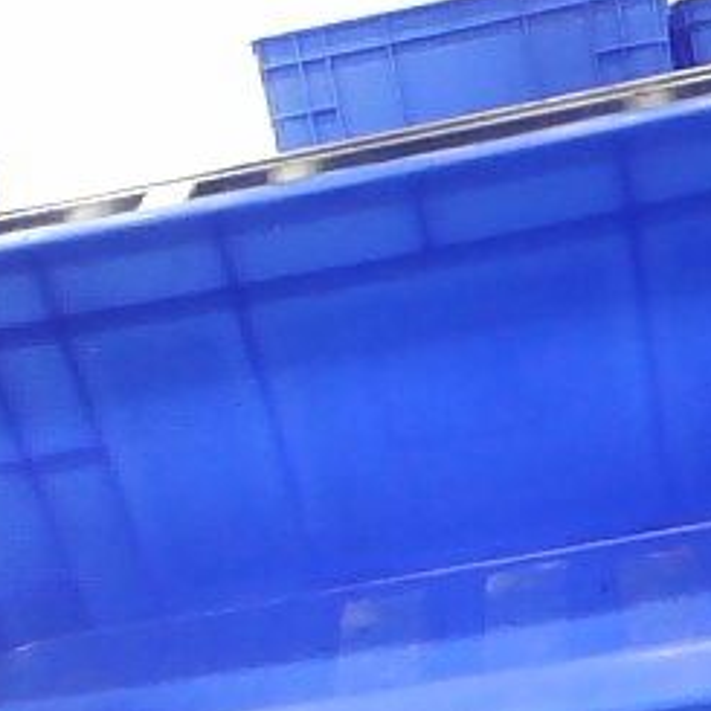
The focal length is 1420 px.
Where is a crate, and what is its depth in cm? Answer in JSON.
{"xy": [538, 39], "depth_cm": 133.5}
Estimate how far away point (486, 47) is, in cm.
133.5
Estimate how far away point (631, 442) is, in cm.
50.7
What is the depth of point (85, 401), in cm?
50.1
